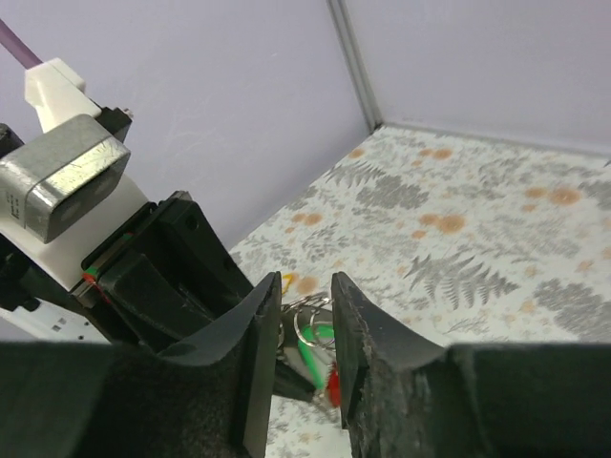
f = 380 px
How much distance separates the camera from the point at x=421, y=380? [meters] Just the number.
0.044
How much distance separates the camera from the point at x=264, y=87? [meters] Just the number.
0.823
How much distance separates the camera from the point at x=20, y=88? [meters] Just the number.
0.582
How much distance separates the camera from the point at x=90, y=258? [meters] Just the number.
0.171
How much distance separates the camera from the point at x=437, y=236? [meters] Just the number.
0.616
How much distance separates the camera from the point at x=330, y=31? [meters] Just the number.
0.870
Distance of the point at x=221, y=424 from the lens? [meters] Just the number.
0.061
